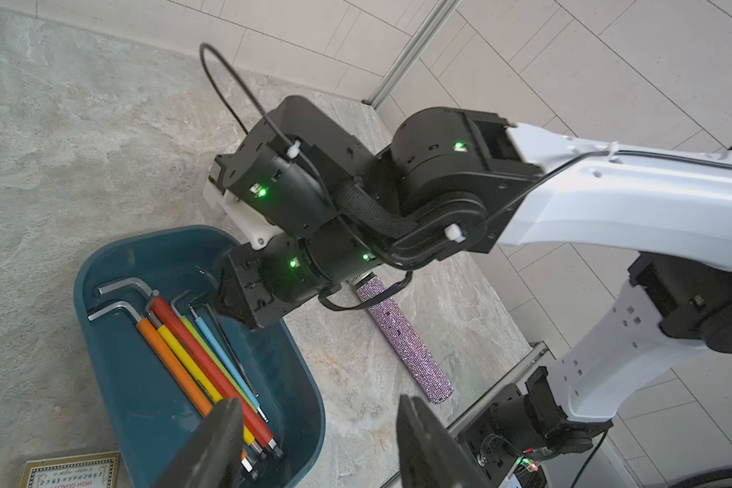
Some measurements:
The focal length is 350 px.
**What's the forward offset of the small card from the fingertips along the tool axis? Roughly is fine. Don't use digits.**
Seven centimetres.

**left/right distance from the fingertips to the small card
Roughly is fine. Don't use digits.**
Left by eighteen centimetres.

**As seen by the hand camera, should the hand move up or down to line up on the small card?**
Down.

